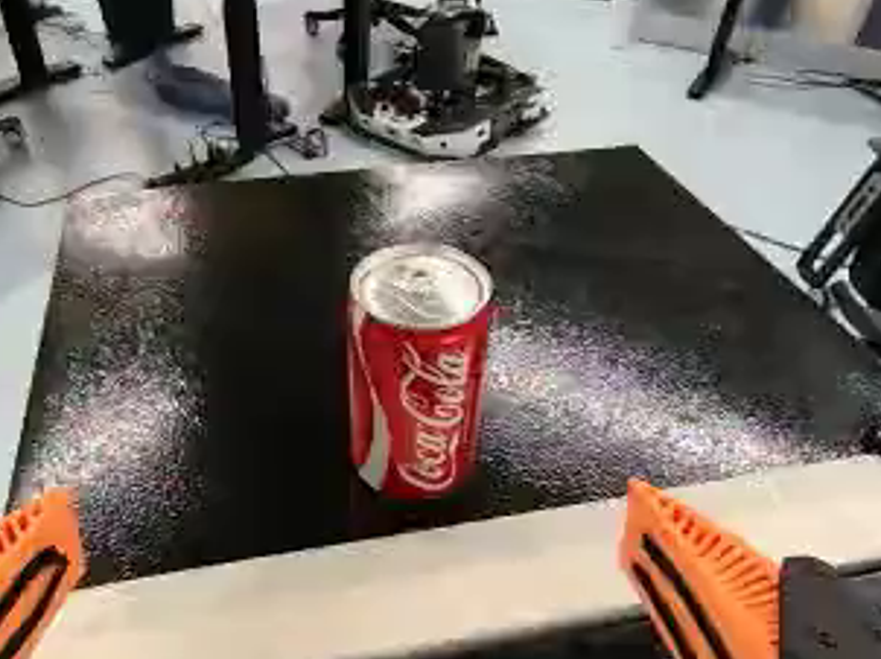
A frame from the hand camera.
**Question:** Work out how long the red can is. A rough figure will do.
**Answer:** 112 millimetres

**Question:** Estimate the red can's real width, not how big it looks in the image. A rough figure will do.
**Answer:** 54 millimetres

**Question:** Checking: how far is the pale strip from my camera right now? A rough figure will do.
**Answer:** 286 millimetres

